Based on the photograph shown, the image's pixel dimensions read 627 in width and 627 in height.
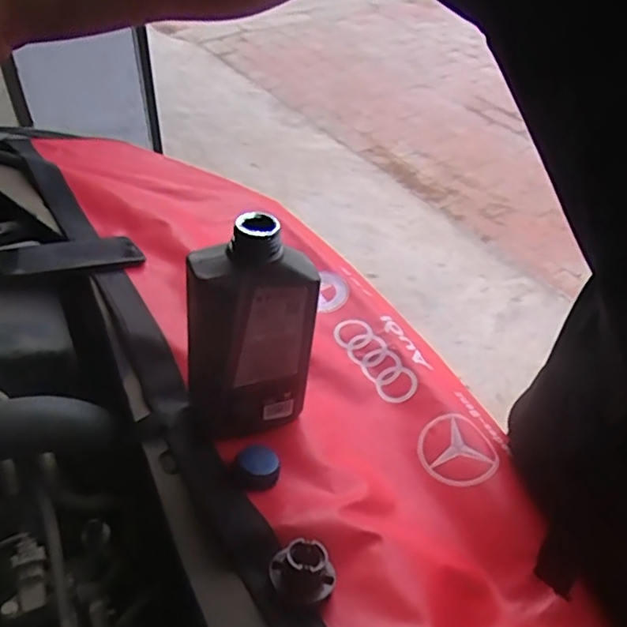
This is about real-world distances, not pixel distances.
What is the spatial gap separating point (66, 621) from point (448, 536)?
13.31 inches

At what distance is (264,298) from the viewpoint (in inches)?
19.79

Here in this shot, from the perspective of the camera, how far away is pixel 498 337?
701 mm

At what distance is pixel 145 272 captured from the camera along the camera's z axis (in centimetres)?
75.6

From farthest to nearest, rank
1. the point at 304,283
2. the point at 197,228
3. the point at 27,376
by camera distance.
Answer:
the point at 197,228 → the point at 27,376 → the point at 304,283

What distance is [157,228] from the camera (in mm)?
853

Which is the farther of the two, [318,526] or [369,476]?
[369,476]

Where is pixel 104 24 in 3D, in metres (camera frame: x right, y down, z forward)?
(-0.176, -0.243, 0.509)

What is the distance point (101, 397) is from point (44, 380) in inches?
2.57

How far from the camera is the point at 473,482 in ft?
2.018

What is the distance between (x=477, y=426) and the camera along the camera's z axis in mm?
665

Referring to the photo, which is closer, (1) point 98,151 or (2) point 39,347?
(2) point 39,347

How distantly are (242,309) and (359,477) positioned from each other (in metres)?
0.220

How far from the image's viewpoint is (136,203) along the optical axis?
87.9cm

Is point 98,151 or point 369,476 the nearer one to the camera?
point 369,476

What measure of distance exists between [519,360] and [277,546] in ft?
1.173

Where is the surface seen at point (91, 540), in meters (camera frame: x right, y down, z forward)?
(-0.204, 0.208, 0.554)

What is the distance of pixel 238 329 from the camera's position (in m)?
0.505

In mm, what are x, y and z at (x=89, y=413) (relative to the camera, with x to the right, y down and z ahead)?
(-226, 101, 609)

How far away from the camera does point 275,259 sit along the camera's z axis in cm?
48.8

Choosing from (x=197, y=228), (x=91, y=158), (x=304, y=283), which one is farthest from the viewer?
(x=91, y=158)

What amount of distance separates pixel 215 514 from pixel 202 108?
349 mm

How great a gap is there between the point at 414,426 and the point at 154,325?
31.9 cm
